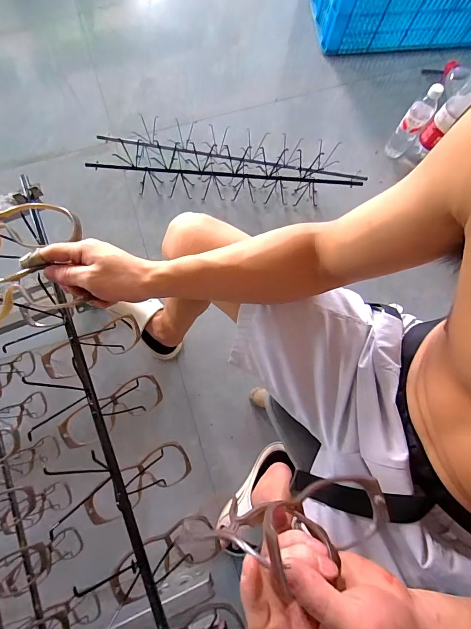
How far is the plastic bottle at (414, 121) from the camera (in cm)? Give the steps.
Edges: (441, 84), (387, 156)
Real span ~ 24.8 cm
Span in the image = sqrt((441 - 387)**2 + (156 - 84)**2) = 90 px
Focal length ~ 330 px
Depth = focal length * real span / span in the image = 330 * 24.8 / 90 = 90.9 cm
